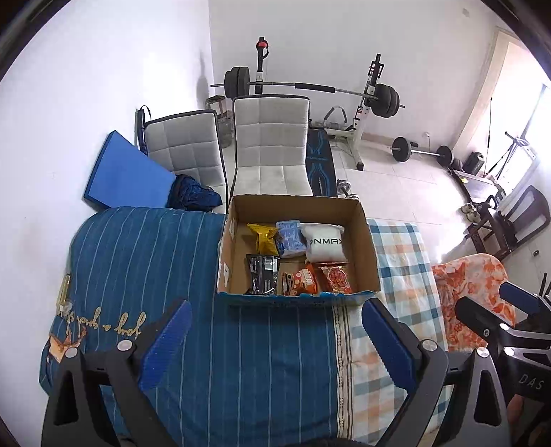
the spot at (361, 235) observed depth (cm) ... 51.1
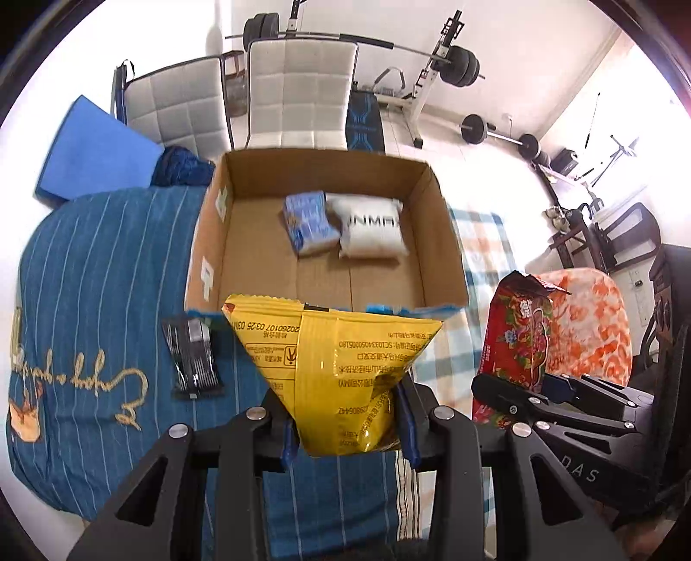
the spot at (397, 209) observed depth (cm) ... 40.1
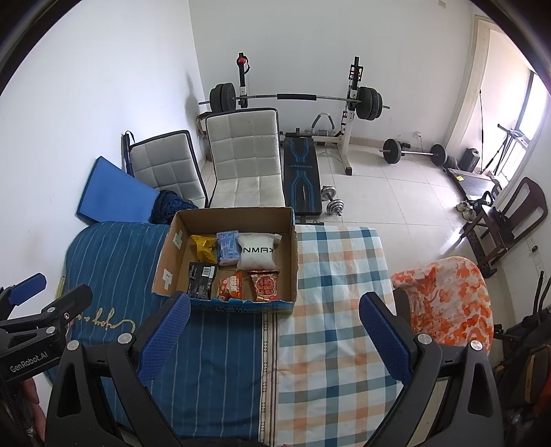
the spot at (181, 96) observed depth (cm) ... 135.8
